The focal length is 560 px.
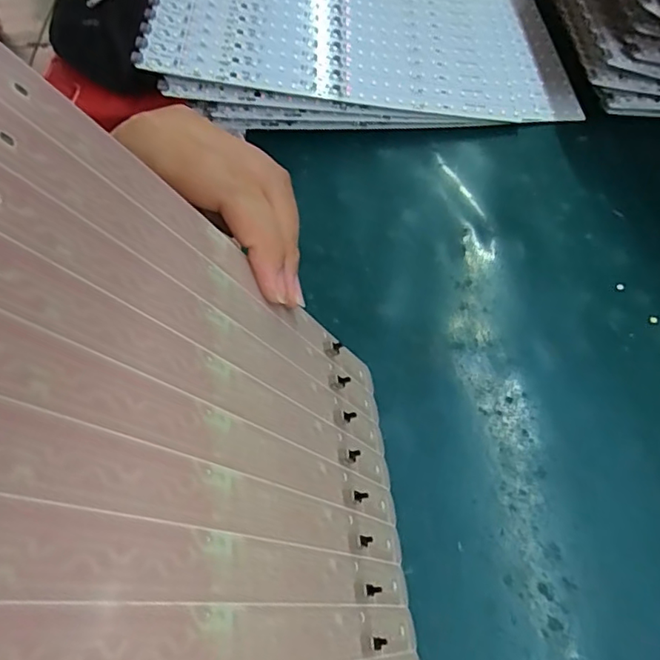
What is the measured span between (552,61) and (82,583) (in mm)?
505

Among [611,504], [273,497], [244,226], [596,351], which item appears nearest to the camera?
[273,497]

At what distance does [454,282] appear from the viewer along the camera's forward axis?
0.355 m

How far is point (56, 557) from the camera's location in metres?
0.108

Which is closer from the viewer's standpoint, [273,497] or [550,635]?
[273,497]

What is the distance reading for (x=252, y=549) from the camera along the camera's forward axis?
0.536ft

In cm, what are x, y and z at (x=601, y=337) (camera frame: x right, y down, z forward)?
(16.2, 0.4, 33.8)

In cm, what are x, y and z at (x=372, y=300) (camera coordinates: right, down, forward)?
(2.7, -1.9, 34.9)

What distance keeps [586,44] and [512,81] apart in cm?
5.9

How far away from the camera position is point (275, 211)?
0.717ft

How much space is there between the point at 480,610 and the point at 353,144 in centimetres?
31.4

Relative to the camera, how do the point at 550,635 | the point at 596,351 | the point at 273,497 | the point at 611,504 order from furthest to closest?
the point at 596,351 → the point at 611,504 → the point at 550,635 → the point at 273,497

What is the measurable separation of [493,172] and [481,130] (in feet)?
0.160

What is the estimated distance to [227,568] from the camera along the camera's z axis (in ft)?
0.497

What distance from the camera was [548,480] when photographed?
299 mm

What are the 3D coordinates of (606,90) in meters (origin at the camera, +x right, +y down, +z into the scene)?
(0.203, -0.176, 0.403)

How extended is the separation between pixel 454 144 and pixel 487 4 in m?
0.173

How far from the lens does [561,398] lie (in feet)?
1.036

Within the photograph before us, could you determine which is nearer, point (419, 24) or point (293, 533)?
point (293, 533)

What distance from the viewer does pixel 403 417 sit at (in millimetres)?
313

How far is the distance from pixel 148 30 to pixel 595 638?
46.2cm

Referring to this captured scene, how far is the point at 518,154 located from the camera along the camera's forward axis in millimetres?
416

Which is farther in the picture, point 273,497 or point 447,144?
point 447,144
